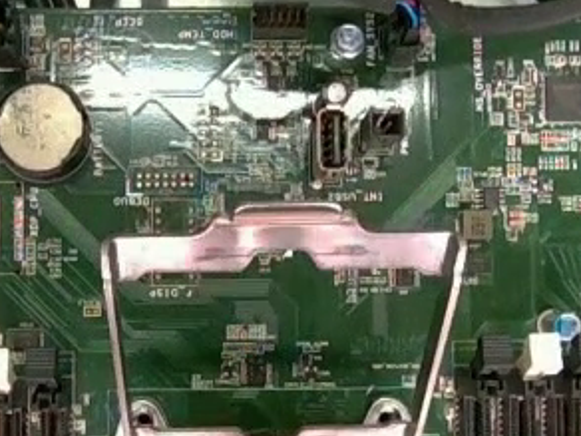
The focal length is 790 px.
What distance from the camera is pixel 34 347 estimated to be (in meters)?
0.17

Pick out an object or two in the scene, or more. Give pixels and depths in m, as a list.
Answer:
- cpu cover (279, 239): 0.130 m

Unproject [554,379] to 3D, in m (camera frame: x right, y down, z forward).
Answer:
(0.057, 0.035, 0.174)

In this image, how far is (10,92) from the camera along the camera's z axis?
0.579 feet

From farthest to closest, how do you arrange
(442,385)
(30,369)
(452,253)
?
1. (442,385)
2. (30,369)
3. (452,253)

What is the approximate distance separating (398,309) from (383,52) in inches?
2.36

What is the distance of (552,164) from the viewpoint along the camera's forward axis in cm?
19.2

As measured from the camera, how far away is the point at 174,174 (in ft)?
0.60

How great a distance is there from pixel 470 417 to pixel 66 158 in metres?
0.11

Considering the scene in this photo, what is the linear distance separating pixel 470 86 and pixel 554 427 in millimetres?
81

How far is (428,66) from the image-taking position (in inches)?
7.64

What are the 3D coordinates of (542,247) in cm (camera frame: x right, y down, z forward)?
(5.8, 0.7, 18.9)

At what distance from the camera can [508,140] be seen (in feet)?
0.63

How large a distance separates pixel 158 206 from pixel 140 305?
0.02 meters

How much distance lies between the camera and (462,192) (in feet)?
0.62

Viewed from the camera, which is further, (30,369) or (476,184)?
(476,184)

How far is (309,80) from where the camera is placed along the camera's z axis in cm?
19.0
